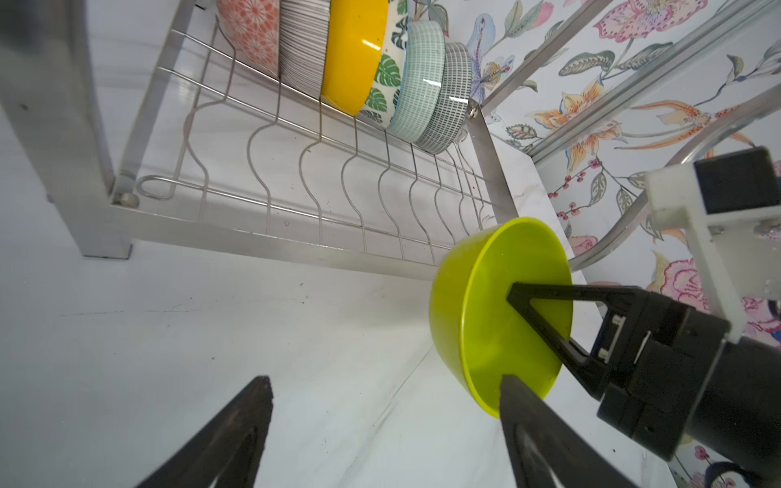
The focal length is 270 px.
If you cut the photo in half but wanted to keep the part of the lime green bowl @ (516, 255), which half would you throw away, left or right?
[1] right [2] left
[2] left
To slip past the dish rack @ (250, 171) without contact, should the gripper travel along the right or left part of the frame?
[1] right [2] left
[1] right
